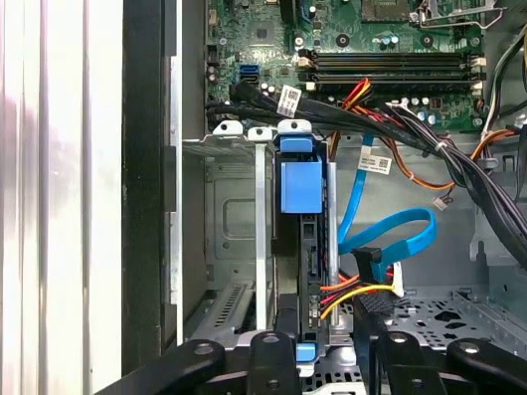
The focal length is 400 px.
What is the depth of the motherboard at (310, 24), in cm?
35.2
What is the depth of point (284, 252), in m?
0.207
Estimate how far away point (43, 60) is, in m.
0.363
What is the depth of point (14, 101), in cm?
36.1
